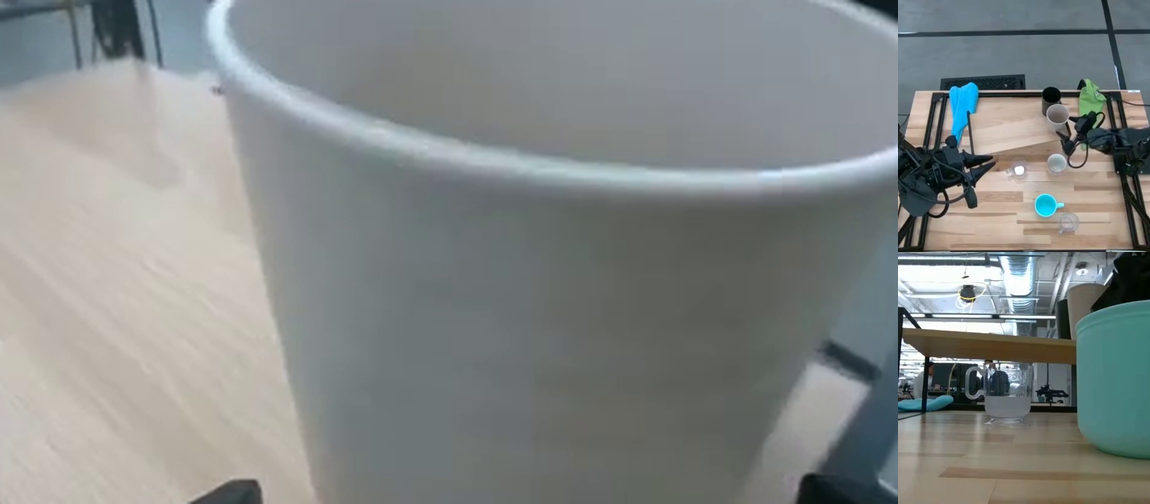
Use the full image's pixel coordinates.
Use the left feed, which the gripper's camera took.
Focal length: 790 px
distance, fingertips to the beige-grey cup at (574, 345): 1.6 inches
